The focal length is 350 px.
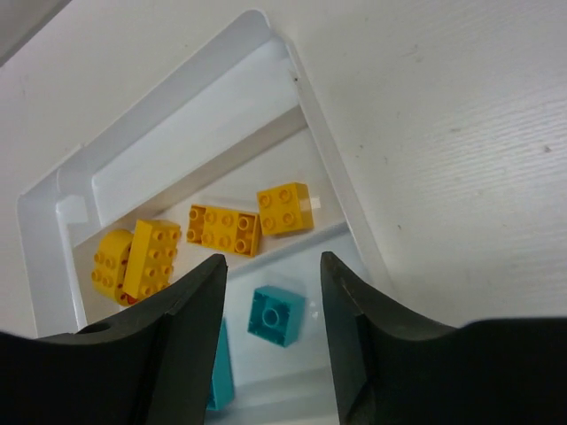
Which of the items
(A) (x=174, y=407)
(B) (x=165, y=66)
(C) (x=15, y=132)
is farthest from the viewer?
(C) (x=15, y=132)

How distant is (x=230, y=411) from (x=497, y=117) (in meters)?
0.280

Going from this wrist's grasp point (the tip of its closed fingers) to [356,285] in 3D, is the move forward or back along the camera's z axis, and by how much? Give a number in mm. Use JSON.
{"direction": "back", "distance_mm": 46}

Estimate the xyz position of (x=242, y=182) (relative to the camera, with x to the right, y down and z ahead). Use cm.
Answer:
(-3.4, -2.5, 27.6)

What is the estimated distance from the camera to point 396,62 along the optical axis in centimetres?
22.3

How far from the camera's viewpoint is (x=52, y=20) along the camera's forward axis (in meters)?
0.431

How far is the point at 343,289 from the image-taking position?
0.100 m

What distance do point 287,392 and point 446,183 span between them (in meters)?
0.181

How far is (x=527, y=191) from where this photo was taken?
0.613 ft

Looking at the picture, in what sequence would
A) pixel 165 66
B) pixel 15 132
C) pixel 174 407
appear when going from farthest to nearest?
pixel 15 132 > pixel 165 66 > pixel 174 407

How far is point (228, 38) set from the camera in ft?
0.836

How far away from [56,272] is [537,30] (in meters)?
0.467

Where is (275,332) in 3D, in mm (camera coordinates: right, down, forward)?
(-6, 80, 237)

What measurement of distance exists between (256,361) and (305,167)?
0.151 m

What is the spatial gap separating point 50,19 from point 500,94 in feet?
1.691

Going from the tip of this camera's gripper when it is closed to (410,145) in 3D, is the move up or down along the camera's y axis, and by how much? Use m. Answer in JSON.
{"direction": "up", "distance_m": 0.062}

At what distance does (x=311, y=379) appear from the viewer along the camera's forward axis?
0.244m

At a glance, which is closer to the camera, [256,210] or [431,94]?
[431,94]

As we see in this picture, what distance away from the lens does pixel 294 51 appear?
0.253 metres

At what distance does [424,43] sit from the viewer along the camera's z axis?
21.5 centimetres

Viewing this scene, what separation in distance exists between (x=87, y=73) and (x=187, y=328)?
0.407m

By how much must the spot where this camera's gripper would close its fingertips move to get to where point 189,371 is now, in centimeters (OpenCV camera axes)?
(-2.0, 2.2, -5.8)

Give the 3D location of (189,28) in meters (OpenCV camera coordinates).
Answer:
(-0.087, -0.169, 0.315)

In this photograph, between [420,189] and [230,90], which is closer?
[420,189]

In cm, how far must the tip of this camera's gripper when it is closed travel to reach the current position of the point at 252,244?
10.1

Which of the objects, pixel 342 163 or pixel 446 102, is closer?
pixel 446 102

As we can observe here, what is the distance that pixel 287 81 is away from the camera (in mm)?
260
